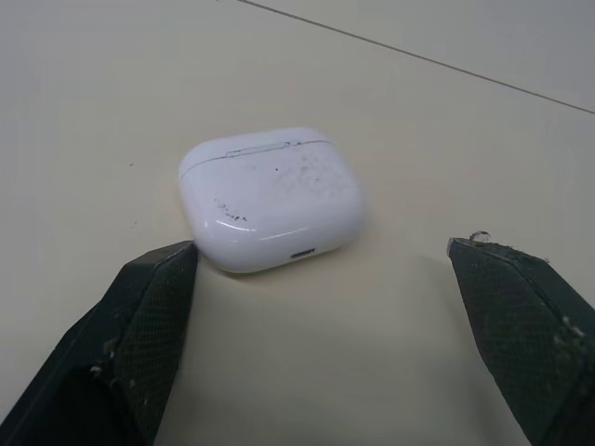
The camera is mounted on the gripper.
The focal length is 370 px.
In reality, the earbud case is 48 mm wide.
